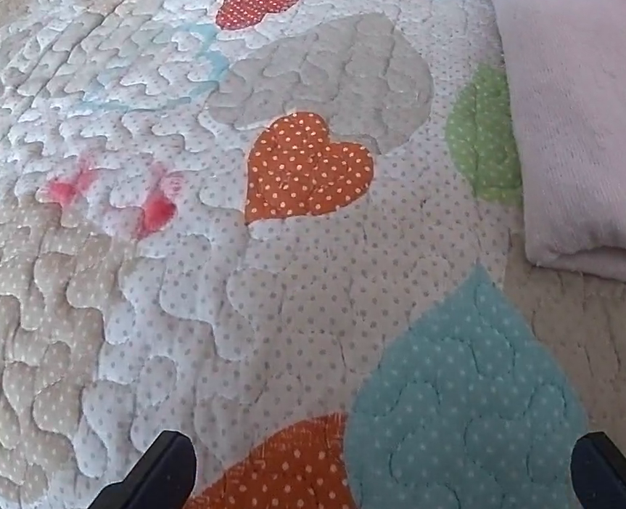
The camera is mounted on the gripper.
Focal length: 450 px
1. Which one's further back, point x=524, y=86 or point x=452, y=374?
Comparing point x=524, y=86 with point x=452, y=374, the object at greater depth is point x=524, y=86.
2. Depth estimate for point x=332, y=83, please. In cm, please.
Seen from the camera, point x=332, y=83 lies at a depth of 21.5 cm.
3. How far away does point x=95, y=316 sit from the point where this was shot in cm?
Along the camera's viewing axis, point x=95, y=316 is 15.0 cm out.
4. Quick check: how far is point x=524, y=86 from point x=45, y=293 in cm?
As the crow flies, point x=524, y=86 to point x=45, y=293 is 21.0 cm.
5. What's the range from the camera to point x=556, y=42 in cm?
Along the camera's viewing axis, point x=556, y=42 is 15.8 cm out.
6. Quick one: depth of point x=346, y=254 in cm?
The camera sees point x=346, y=254 at a depth of 15.8 cm.
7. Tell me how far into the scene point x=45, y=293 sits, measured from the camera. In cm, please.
The distance from the camera to point x=45, y=293 is 15.6 cm.
